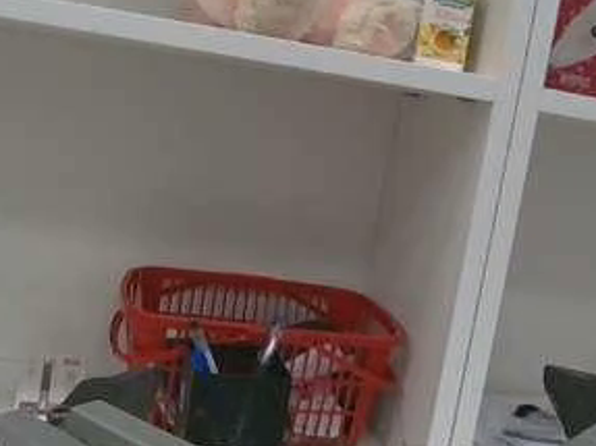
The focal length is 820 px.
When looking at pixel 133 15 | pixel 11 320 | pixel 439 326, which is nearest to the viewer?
pixel 133 15

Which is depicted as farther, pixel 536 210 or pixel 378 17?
pixel 536 210

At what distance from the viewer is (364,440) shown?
0.743 m

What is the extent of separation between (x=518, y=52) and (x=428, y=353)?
0.239 metres

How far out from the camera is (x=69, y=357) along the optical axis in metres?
0.772

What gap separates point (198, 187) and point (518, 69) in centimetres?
32.5

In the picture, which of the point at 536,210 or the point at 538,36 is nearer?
the point at 538,36

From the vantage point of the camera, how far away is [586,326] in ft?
2.872

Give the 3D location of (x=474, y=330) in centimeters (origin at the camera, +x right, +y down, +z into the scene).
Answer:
(13.1, 8.0, 60.5)

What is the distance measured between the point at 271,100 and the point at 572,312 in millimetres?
399

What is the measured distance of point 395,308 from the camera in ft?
2.367

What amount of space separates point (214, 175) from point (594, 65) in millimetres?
369

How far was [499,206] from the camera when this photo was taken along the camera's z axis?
587mm

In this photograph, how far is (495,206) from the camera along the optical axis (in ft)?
1.924

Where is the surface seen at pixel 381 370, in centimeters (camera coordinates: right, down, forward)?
(6.8, 12.2, 67.4)

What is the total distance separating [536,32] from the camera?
0.565 m

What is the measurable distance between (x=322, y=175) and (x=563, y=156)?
10.12 inches

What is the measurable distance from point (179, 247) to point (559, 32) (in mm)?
405

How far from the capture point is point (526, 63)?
22.39 inches

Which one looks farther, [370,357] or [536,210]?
[536,210]

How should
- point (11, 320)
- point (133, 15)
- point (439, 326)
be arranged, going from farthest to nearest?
point (11, 320) → point (439, 326) → point (133, 15)

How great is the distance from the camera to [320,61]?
1.797 ft

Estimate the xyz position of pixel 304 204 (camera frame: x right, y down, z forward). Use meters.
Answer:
(0.005, -0.018, 0.784)
